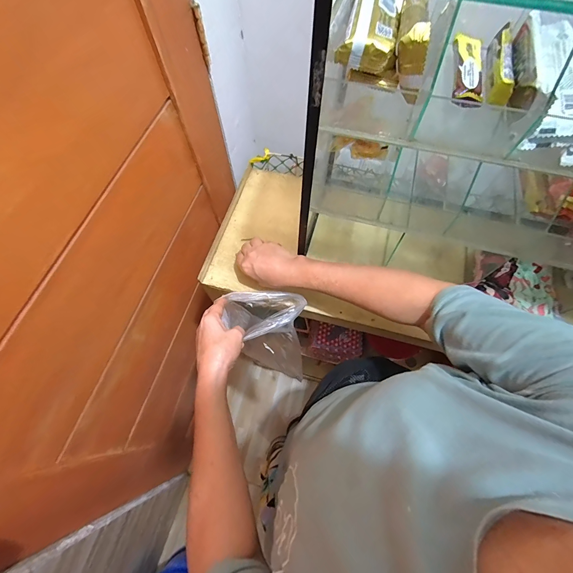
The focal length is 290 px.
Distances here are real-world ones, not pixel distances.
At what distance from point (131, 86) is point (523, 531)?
2.108ft

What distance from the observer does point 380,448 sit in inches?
10.13

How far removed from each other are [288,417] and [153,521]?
56.7 cm

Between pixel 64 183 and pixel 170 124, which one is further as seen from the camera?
pixel 170 124

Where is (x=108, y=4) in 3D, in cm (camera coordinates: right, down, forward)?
(-22.6, -35.8, 37.1)

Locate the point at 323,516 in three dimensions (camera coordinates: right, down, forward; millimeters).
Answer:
(29, 181, 229)

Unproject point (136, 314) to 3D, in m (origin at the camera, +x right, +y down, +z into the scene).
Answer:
(-0.306, 0.057, 0.595)

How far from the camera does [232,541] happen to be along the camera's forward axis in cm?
29.5

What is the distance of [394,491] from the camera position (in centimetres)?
22.1

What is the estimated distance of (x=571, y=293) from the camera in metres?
0.531

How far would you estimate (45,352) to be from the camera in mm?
416

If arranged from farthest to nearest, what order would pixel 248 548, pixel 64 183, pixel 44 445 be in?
pixel 44 445
pixel 64 183
pixel 248 548

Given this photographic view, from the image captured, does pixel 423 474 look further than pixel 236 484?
No

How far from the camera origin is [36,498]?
0.454m

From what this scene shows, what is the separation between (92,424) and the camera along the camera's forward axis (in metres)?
0.555

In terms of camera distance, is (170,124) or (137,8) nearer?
(137,8)

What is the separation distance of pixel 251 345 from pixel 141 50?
50.6 centimetres

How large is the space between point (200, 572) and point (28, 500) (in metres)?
0.345

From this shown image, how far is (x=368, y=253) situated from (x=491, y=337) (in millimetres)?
303

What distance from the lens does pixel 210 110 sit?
0.651m

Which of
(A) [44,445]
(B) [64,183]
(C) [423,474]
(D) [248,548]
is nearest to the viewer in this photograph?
(C) [423,474]

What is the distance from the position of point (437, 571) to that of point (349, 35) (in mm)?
441

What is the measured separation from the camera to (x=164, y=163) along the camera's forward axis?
1.824 feet
